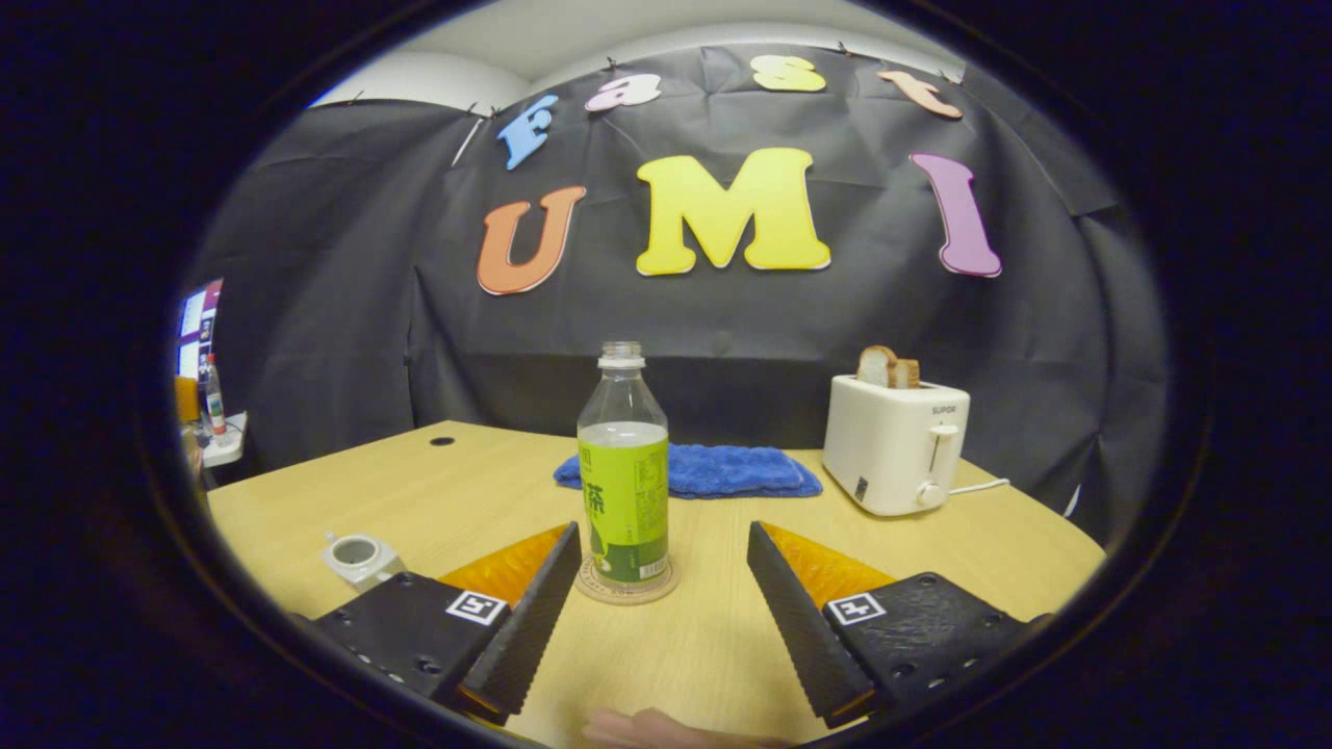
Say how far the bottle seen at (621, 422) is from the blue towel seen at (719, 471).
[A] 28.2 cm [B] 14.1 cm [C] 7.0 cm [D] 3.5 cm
A
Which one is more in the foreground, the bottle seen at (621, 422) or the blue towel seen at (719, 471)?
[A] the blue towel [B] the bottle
B
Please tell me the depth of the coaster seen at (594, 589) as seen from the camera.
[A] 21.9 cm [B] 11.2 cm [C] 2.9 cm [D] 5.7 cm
A
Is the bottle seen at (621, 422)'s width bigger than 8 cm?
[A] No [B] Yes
A
